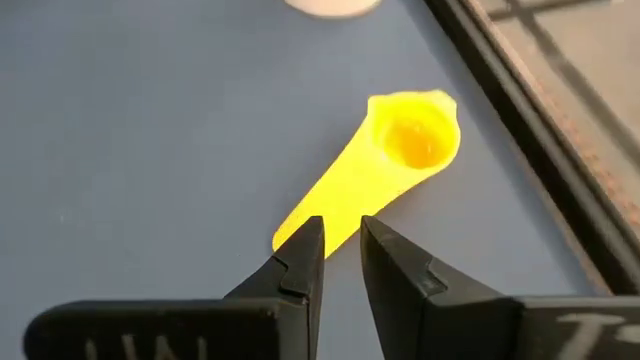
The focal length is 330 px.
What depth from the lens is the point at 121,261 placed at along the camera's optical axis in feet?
0.560

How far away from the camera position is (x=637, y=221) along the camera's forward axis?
0.167 meters

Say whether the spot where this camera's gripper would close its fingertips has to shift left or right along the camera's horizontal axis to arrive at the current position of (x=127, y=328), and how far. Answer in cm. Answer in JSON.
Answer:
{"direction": "left", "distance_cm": 3.1}

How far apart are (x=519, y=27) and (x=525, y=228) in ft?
2.747

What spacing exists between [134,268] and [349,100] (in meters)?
0.160

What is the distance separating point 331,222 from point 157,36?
189 mm

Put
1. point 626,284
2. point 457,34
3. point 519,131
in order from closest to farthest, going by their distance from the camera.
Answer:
point 626,284 → point 519,131 → point 457,34

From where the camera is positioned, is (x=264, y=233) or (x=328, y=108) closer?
(x=264, y=233)

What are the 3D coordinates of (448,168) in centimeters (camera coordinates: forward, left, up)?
(19.6, -7.9, 0.8)

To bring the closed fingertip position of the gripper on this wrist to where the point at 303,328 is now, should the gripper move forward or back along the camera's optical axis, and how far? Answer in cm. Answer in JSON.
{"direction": "back", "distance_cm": 5.0}

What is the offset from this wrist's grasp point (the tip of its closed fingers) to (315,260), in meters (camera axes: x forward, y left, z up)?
(-0.034, 0.011, 0.000)

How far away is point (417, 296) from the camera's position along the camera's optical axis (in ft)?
0.202

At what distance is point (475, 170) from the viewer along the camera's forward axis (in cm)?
19.6

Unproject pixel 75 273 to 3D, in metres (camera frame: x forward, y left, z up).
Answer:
(0.168, 0.125, -0.048)

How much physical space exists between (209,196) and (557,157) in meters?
0.204

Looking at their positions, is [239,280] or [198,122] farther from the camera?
[198,122]

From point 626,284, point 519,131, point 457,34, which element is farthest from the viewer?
point 457,34

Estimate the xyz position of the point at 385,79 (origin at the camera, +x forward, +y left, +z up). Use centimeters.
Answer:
(22.2, -4.7, 6.9)

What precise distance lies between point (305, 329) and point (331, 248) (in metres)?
0.110

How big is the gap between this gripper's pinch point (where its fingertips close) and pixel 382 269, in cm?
2.8

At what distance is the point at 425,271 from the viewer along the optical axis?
0.069 metres

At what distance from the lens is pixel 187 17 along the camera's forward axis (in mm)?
244

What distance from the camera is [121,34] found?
0.775ft

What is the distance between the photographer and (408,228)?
181mm

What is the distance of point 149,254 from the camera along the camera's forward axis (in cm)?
17.2
